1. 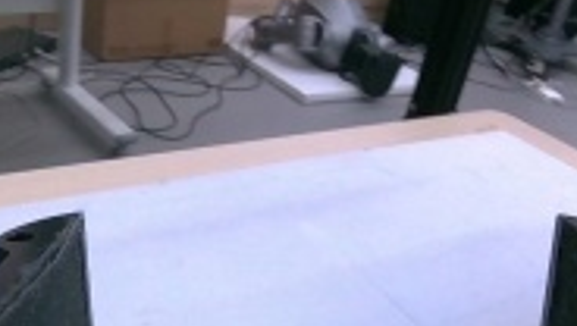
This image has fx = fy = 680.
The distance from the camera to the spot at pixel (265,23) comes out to 278 centimeters.
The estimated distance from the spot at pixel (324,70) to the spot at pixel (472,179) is 214 centimeters.
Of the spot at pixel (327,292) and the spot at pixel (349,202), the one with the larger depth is the spot at pixel (349,202).
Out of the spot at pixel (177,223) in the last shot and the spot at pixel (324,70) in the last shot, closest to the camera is the spot at pixel (177,223) in the last shot.
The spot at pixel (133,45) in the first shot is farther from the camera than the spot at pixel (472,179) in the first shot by 190 centimeters.
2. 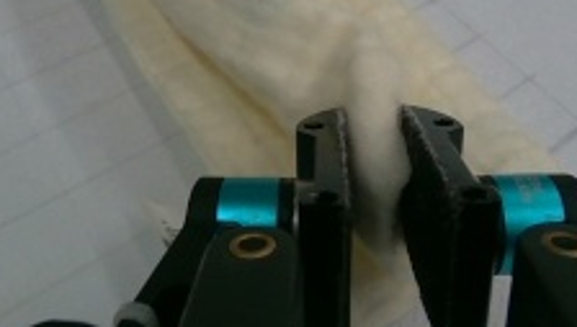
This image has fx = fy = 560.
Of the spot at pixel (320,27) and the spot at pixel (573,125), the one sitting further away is the spot at pixel (573,125).
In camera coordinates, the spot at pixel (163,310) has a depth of 7 centimeters.
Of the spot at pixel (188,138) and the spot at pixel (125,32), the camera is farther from the spot at pixel (125,32).
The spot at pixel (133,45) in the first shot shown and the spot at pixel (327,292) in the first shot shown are 223 centimeters apart.
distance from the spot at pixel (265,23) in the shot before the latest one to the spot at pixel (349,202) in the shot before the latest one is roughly 233 centimeters
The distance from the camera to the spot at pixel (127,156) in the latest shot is 14 centimeters.
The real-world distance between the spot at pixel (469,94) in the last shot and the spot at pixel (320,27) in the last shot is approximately 5 centimeters.
